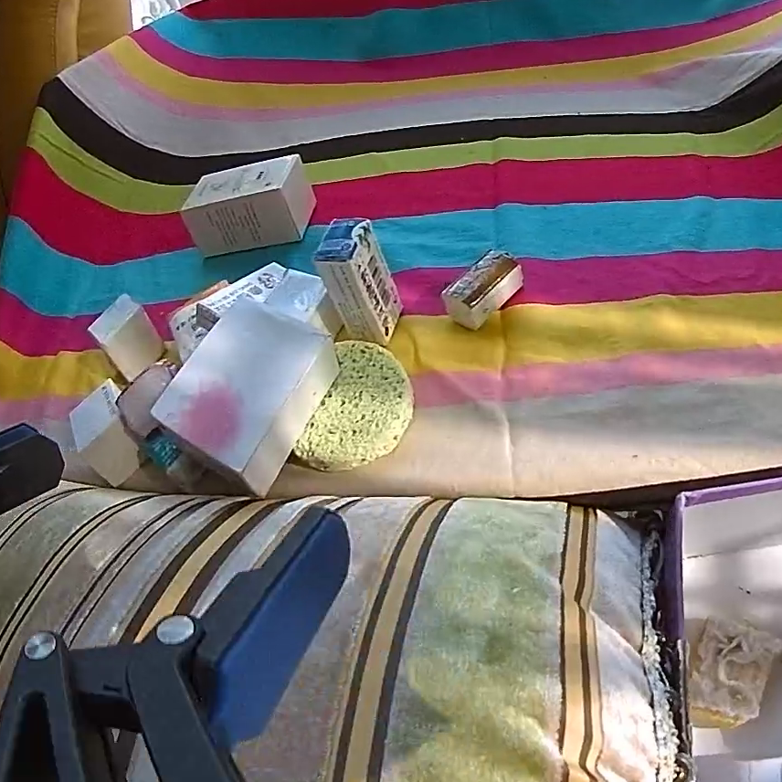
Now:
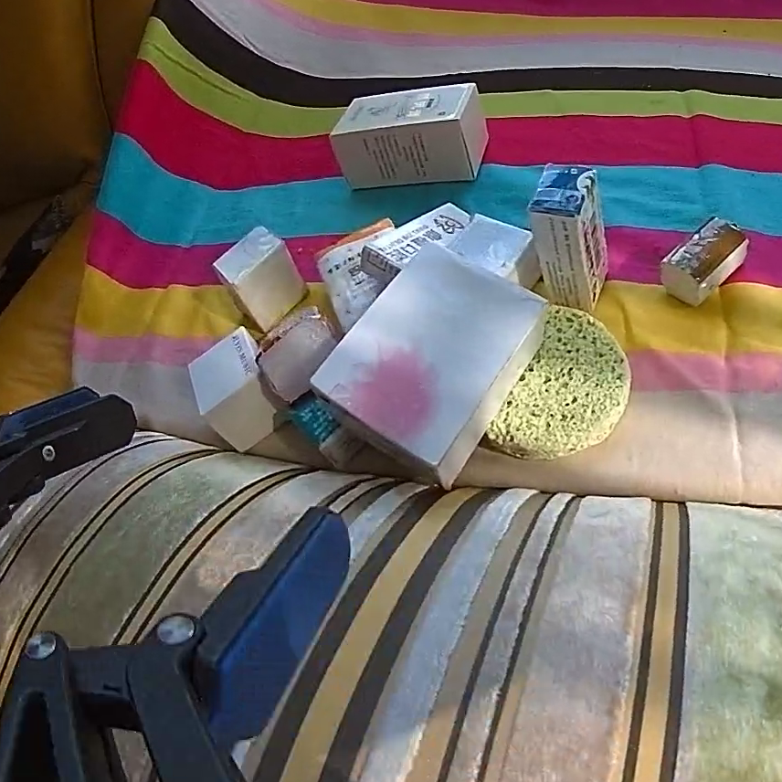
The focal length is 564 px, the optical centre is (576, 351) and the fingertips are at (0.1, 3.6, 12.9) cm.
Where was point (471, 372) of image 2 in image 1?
[268, 396]
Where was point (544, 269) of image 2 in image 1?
[338, 310]
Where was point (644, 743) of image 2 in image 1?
[366, 678]
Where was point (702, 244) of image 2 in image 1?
[476, 274]
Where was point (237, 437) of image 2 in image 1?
[110, 474]
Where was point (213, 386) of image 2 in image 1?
[87, 430]
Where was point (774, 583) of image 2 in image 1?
[515, 555]
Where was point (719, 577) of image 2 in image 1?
[456, 549]
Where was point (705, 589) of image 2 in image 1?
[441, 558]
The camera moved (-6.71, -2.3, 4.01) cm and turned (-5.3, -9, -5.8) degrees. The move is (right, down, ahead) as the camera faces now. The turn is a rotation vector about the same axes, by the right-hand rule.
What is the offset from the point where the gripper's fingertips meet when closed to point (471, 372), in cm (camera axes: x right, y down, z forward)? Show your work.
Match in image 1: (268, 396)
Lens distortion: too large to triangulate
Depth ≈ 22.2 cm
Right of the camera = (x - centre x) × depth / focal length = (471 - 576) × 22.2 / 564 = -4.1 cm
Down from the camera = (y - centre y) × depth / focal length = (372 - 351) × 22.2 / 564 = 0.8 cm
From the fingertips = (right, down, depth) - fingertips = (-4.1, 0.8, 22.2) - (0.1, 3.6, 12.9) = (-4.2, -2.8, 9.3) cm
Between the fingers? no
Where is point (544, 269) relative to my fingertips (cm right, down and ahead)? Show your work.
Match in image 1: (338, 310)
Lens distortion: too large to triangulate
Depth ≈ 27.6 cm
Right of the camera = (x - centre x) × depth / focal length = (544 - 576) × 27.6 / 564 = -1.6 cm
Down from the camera = (y - centre y) × depth / focal length = (269 - 351) × 27.6 / 564 = -4.0 cm
From the fingertips = (right, down, depth) - fingertips = (-1.6, -4.0, 27.6) - (0.1, 3.6, 12.9) = (-1.7, -7.6, 14.7) cm
Between the fingers? no
